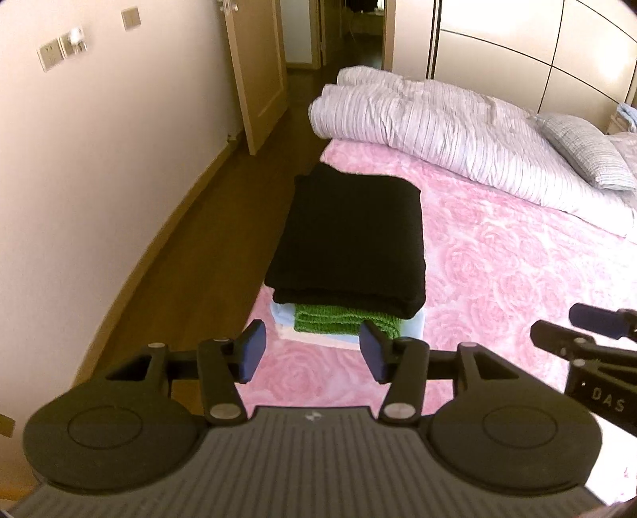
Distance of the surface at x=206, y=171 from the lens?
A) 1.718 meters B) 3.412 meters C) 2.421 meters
A

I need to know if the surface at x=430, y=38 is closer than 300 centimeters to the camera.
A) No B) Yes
B

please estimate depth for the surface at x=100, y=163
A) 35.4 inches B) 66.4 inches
A

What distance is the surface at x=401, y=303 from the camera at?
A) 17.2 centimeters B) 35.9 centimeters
B

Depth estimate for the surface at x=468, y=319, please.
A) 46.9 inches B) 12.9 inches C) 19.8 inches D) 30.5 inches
C

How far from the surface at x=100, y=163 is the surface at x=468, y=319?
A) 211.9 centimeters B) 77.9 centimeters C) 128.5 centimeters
C

